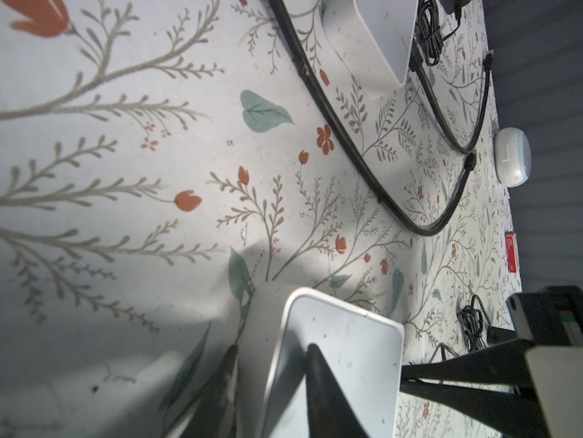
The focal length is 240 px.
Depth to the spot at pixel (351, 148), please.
16.1 cm.
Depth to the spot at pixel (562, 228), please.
58.1 cm.
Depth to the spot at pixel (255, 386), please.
8.7 cm.
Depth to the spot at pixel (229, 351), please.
8.6 cm.
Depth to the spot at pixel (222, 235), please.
10.0 cm.
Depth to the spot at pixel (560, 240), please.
59.0 cm.
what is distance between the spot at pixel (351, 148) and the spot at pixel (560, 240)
70.2 cm.
